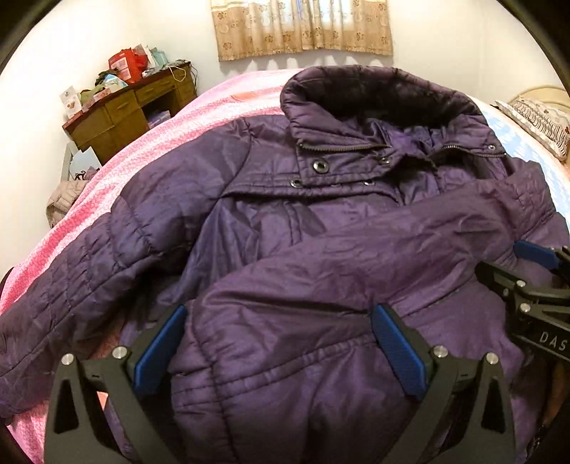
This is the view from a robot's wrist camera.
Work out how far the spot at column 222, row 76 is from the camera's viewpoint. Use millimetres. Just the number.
1546
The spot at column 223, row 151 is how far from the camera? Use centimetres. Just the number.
17.9
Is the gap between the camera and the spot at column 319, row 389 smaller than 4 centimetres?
No
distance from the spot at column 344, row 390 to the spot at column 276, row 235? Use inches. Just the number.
3.6
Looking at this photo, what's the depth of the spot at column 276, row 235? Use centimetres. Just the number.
12.8
